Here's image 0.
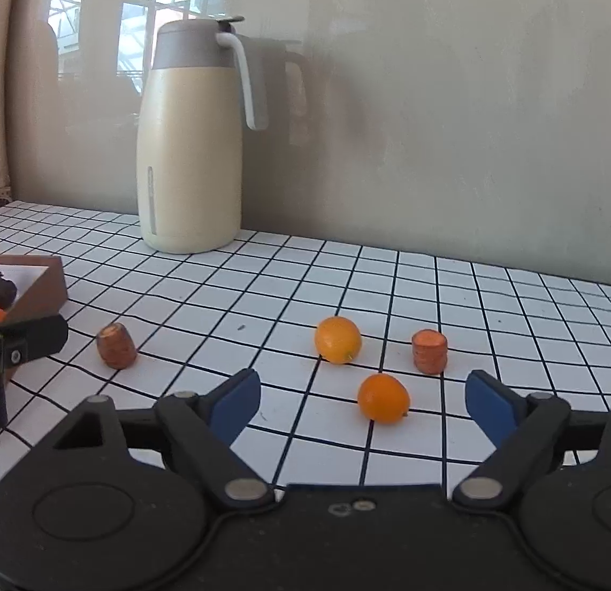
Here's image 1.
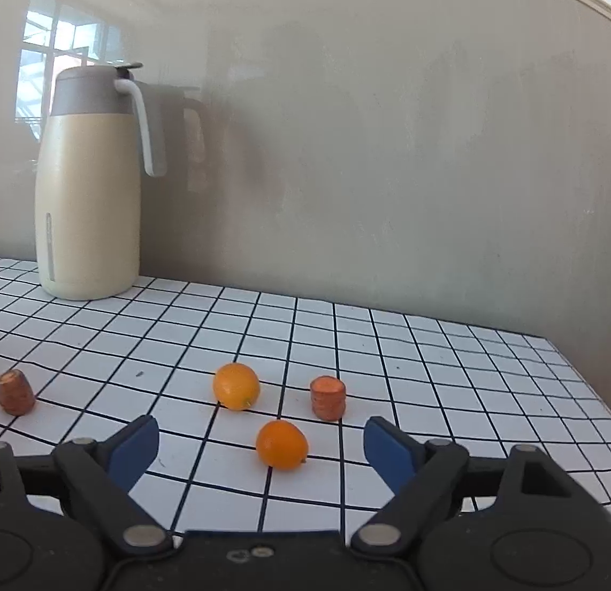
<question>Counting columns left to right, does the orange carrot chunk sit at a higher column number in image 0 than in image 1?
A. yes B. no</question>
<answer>A. yes</answer>
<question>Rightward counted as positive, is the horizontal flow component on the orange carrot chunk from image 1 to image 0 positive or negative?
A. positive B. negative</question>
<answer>A. positive</answer>
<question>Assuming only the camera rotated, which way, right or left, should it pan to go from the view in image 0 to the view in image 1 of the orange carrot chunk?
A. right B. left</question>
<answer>A. right</answer>
